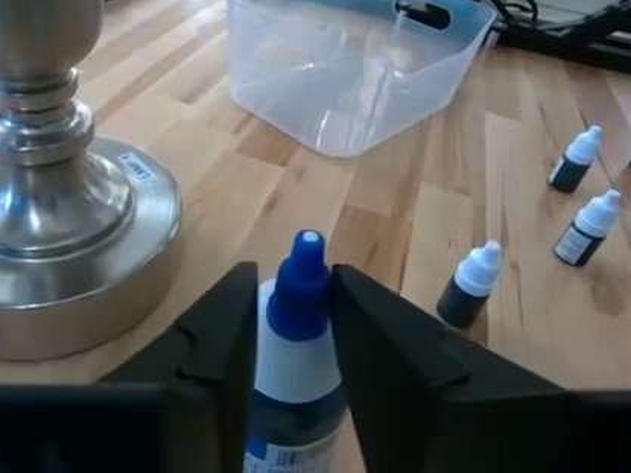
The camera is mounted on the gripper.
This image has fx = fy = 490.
[request] Distance from the jaw tips to the bottle @ column 580, row 242 along the approach axis, in m? Round it.
[reply] 0.16 m
[request] Would you say the white cap @ column 478, row 269 is less than 0.11 m from the gripper's fingertips? Yes or no?
[reply] No
[request] Is the bottle @ column 580, row 242 right of the gripper or left of it?
[reply] Right
